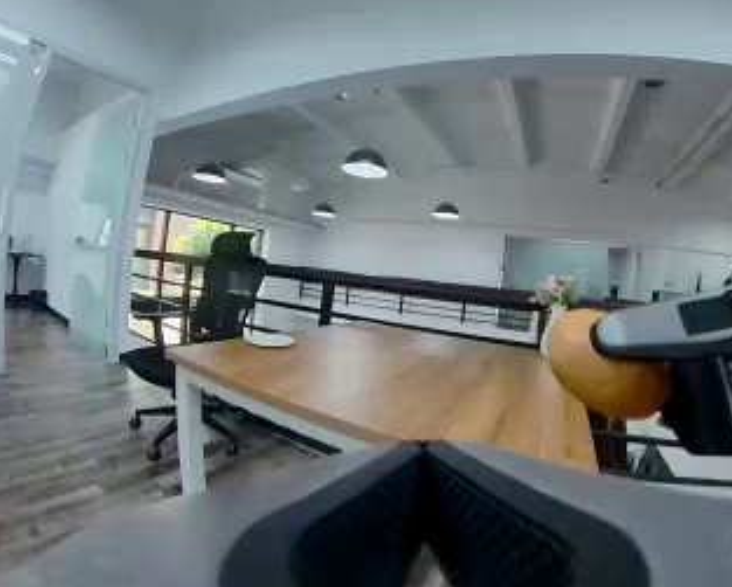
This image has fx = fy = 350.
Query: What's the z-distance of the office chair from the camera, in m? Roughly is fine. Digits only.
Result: 2.0
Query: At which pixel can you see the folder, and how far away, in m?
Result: Not in the image.
